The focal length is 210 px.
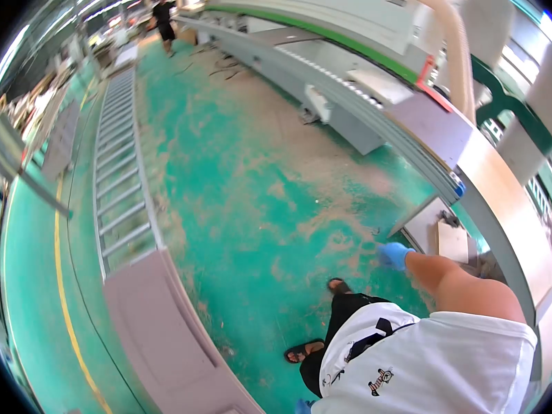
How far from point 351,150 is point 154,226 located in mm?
1731

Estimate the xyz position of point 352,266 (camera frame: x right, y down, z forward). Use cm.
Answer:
(54.3, 42.6, 139.6)

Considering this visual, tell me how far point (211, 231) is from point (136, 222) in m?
0.76

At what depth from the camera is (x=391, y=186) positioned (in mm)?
1664

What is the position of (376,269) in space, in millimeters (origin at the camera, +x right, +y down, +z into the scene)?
(721, 455, 1365)

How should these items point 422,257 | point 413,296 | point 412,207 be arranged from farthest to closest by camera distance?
point 412,207
point 413,296
point 422,257

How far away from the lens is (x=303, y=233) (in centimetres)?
148.4

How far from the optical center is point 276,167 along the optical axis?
179.0cm

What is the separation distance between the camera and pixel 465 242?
107.9cm

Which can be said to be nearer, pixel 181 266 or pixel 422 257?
pixel 422 257

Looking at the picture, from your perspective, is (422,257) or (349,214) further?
(349,214)

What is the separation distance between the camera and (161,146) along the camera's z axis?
1921mm

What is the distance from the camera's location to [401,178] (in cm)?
167.3

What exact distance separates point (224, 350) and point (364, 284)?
107.0cm

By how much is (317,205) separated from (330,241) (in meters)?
0.30

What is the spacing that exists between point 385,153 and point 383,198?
1.461ft

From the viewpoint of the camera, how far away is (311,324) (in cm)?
120.9

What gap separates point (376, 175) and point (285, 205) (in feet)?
2.87

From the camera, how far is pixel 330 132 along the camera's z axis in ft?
6.23

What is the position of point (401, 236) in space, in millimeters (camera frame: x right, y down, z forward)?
(983, 241, 1448)

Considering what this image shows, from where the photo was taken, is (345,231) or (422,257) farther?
(345,231)

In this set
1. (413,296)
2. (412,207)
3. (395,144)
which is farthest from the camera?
(412,207)

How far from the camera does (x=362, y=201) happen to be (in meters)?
1.61
